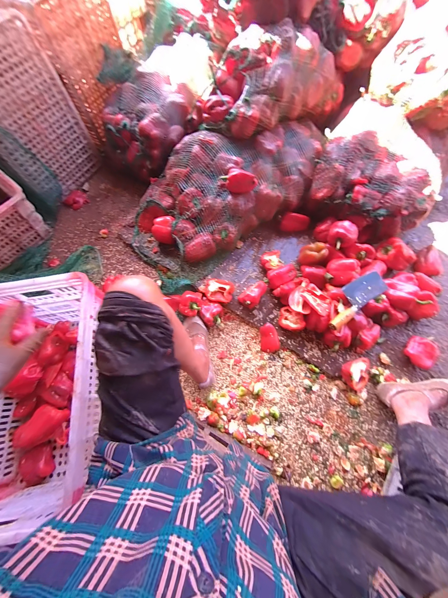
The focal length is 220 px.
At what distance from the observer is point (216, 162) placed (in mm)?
815

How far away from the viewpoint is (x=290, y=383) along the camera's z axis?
742 mm

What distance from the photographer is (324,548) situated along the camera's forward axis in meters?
0.350

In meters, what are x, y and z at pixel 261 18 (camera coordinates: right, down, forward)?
(0.126, -0.950, 0.761)

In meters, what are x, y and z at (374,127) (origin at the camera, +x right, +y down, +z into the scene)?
(0.550, -0.627, 0.821)

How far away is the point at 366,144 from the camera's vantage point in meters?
0.771

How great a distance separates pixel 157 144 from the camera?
900 millimetres

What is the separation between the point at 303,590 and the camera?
32.6 cm

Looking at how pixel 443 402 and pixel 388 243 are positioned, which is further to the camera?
pixel 388 243

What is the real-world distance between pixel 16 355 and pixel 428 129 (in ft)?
4.493

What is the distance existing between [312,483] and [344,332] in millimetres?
445

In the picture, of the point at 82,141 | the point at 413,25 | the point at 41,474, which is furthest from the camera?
the point at 82,141

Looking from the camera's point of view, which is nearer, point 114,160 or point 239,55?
point 239,55

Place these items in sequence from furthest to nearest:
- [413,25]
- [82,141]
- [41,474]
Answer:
[82,141] → [413,25] → [41,474]

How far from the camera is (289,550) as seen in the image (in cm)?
34.3

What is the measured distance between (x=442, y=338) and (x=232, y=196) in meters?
0.903

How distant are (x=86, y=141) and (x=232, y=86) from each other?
70.8cm

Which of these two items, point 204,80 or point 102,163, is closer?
point 204,80

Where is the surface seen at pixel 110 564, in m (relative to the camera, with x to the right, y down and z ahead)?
(-0.096, 0.224, 0.190)

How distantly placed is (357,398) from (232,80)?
3.837 feet

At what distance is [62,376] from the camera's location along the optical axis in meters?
0.697

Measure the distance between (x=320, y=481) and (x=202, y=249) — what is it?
816mm

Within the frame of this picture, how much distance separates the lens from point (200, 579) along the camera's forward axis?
0.632ft
